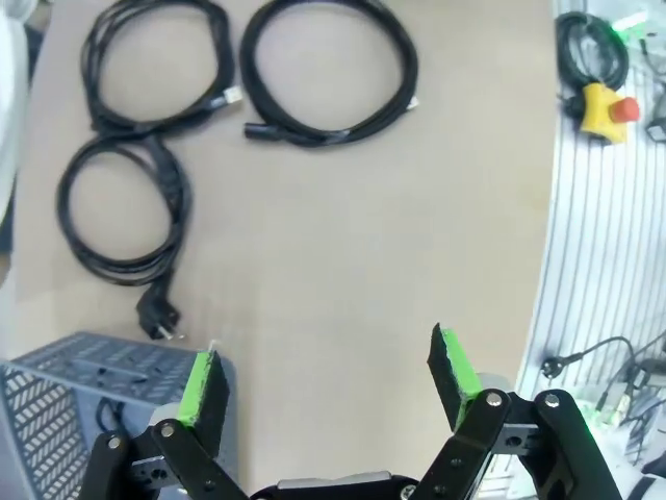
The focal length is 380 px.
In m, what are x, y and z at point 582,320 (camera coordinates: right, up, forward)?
(0.405, -0.105, 0.518)

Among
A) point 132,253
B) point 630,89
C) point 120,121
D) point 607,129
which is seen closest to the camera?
point 120,121

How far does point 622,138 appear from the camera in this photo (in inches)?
16.92

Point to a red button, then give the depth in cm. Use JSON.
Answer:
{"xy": [625, 109], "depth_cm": 38.5}

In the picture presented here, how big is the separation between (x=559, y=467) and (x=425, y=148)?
0.307 m

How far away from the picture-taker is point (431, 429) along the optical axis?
14.70 inches

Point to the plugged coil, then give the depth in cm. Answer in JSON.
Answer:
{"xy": [177, 208], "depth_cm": 31.9}

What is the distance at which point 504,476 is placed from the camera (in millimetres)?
538

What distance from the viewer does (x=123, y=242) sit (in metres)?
0.337

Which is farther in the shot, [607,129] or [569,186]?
[569,186]

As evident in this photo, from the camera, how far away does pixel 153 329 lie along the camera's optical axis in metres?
0.320

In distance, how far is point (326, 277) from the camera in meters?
0.349

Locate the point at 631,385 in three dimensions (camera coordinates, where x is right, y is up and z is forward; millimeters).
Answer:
(549, -240, 511)

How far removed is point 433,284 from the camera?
0.353 metres

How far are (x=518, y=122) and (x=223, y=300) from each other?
0.343 m

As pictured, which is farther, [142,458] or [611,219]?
[611,219]

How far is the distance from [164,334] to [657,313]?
2.620 feet

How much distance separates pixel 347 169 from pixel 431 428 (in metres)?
0.285

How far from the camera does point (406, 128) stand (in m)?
0.334
